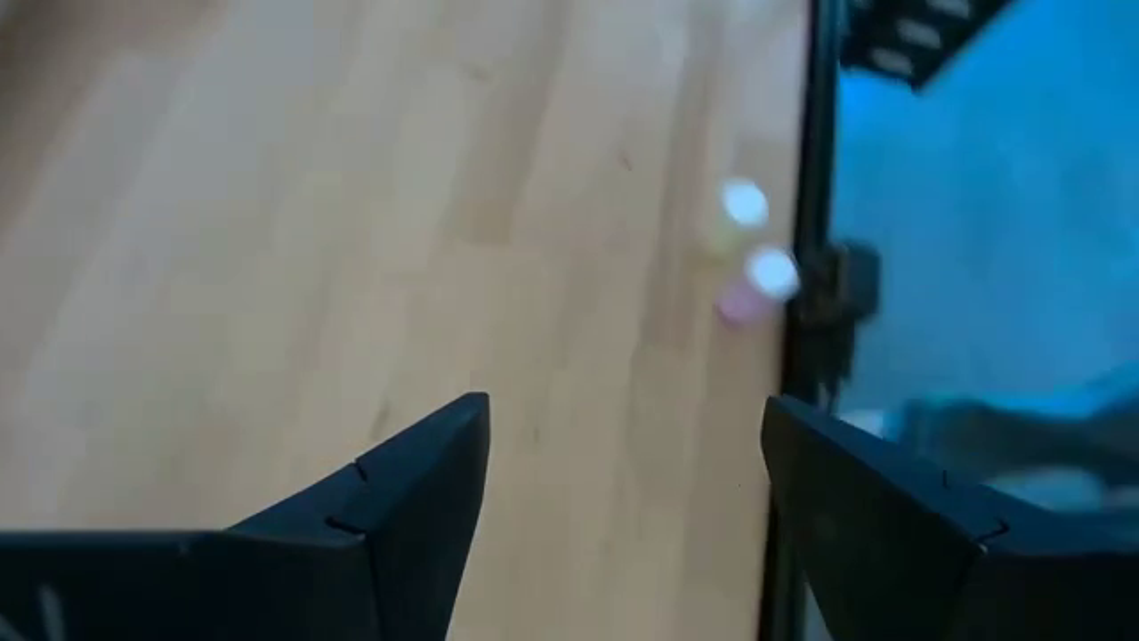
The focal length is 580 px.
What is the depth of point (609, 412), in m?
0.352
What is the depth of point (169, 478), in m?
0.307
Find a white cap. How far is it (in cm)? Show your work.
Position in the image: (769, 269)
Endpoints: (748, 259), (798, 285)
Apparent span = √((798 - 748)² + (285 - 259)²) = 56 px
Physical span ≈ 3.2 cm
Depth = focal length · physical span / apparent span = 580 · 3.2 / 56 = 33.1 cm
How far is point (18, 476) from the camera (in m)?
0.298
